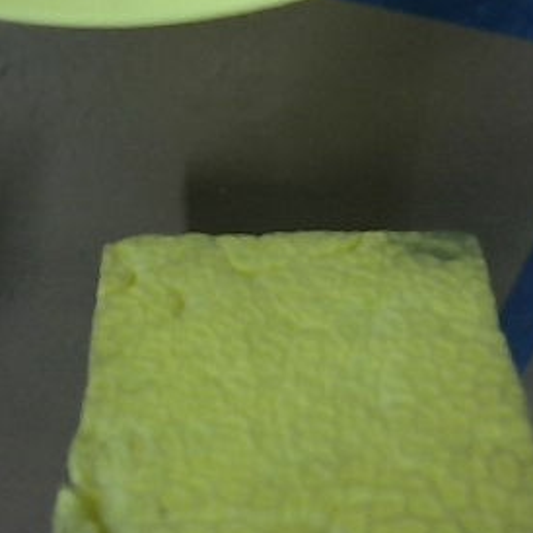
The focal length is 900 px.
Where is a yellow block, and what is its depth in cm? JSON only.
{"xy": [304, 456], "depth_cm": 10.6}
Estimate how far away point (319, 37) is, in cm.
14.4
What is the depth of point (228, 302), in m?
0.125
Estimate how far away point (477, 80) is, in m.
0.146
